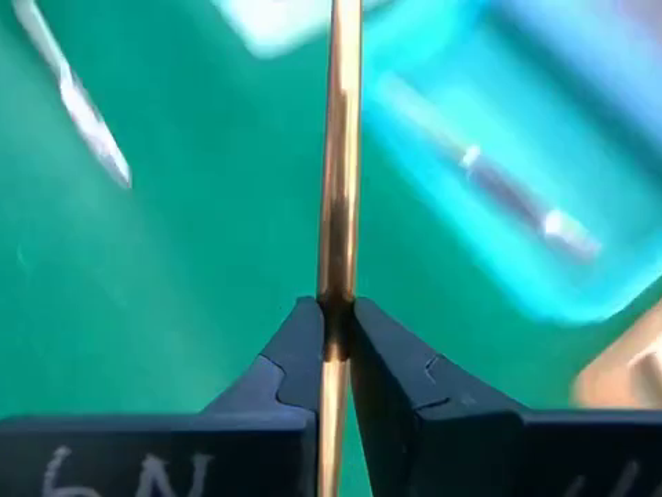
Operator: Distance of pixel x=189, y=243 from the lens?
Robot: about 333 mm
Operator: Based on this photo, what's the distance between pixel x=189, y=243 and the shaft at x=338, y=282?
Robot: about 256 mm
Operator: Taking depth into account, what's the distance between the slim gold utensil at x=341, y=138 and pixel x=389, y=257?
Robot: about 241 mm
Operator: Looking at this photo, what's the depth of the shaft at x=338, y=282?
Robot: about 102 mm
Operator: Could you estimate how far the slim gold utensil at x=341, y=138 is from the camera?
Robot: about 106 mm
